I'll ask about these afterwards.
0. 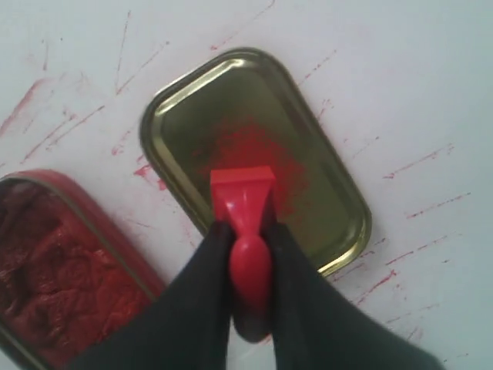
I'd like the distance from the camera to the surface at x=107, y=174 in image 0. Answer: About 20.1 cm
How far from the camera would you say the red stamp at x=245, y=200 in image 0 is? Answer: About 10.6 cm
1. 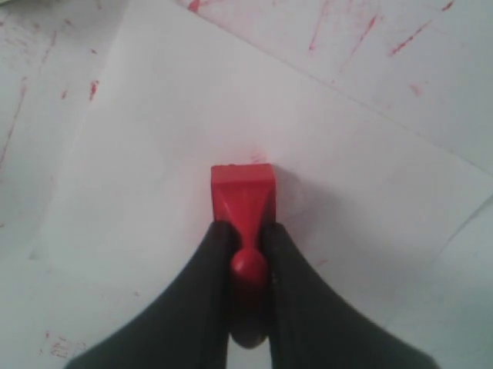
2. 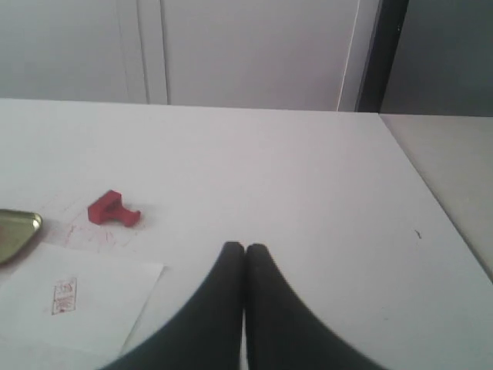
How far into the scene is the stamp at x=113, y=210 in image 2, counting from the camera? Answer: About 46.9 cm
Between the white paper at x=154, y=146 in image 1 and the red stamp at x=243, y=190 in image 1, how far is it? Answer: About 3.4 cm
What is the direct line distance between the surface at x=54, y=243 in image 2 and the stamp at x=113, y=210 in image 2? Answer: About 7.2 cm
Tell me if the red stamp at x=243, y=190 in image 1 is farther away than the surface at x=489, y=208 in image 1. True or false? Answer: False
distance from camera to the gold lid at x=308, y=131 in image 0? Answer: About 19.9 cm
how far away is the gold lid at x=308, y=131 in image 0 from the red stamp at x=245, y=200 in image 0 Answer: About 10.3 cm
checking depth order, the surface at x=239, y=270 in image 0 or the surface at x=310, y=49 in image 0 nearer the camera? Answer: The surface at x=239, y=270 in image 0
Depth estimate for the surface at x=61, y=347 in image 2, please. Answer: About 33.1 cm
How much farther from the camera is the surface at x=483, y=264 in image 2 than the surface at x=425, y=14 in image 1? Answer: 30.0 cm
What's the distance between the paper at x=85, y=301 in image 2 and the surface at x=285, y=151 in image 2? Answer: About 35.8 cm
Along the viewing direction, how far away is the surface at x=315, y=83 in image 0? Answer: About 19.8 cm
